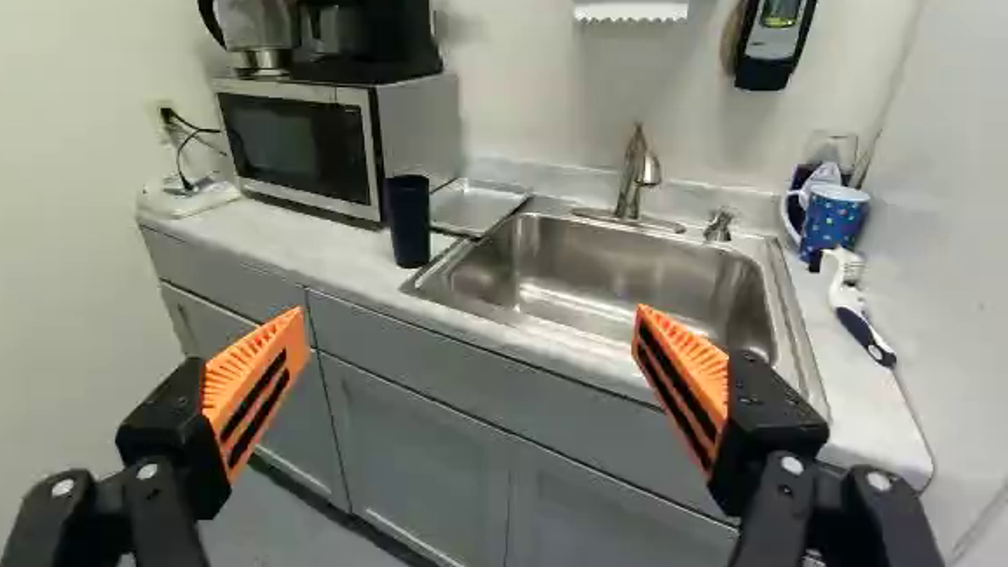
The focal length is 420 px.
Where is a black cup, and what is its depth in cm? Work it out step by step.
Location: (405, 192)
Edges: (405, 175), (409, 267)
Size in the image = √((409 − 405)² + (267 − 175)²) = 92 px
Real size ≈ 16.9 cm
Depth = focal length × real size / size in the image = 420 × 16.9 / 92 = 77.2 cm
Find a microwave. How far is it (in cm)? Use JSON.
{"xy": [316, 145], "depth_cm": 87.3}
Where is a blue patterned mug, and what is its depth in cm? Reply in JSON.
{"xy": [836, 210], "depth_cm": 70.0}
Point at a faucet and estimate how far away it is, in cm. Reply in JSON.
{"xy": [642, 171], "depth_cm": 71.6}
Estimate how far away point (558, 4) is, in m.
0.923
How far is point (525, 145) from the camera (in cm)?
109.1
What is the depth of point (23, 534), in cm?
8.8
